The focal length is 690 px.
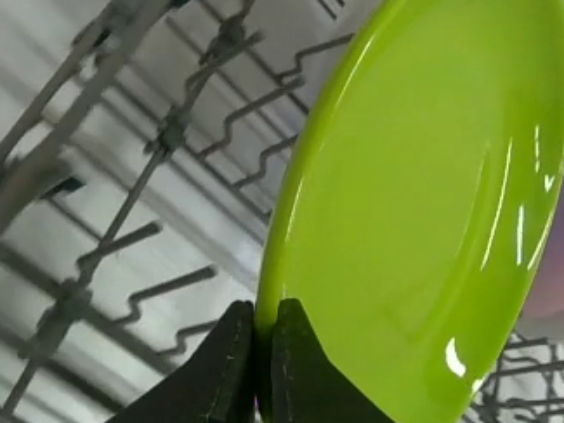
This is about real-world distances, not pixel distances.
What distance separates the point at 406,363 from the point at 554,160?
0.284 ft

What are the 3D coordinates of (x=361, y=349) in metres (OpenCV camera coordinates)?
(0.023, 0.040, 0.199)

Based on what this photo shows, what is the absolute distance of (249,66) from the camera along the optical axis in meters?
0.439

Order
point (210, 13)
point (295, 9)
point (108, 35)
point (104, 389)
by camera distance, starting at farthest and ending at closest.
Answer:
point (295, 9) → point (210, 13) → point (104, 389) → point (108, 35)

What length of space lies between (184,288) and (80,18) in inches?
6.13

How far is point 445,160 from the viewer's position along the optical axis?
21.1 cm

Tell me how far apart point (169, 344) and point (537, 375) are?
0.365m

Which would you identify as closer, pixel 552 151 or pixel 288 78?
pixel 552 151

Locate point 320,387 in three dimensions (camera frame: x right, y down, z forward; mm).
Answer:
(5, 24, 93)

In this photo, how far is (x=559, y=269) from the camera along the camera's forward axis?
38.7 cm

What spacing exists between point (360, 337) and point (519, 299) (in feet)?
0.243

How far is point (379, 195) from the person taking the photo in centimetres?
19.1

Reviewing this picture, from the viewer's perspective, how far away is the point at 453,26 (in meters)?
0.185

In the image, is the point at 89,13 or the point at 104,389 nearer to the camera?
the point at 104,389

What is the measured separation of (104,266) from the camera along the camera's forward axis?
0.342 metres

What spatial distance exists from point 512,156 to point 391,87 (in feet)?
0.238

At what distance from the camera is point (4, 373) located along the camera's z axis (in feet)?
0.971

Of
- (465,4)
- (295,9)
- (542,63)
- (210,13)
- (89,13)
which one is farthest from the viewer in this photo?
(295,9)

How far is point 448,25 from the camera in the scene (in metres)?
0.184

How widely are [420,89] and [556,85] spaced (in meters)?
0.059

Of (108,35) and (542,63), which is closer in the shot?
(542,63)

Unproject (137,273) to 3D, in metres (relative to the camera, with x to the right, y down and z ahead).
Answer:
(-0.074, 0.032, 0.353)

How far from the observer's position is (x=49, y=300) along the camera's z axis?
0.316 metres
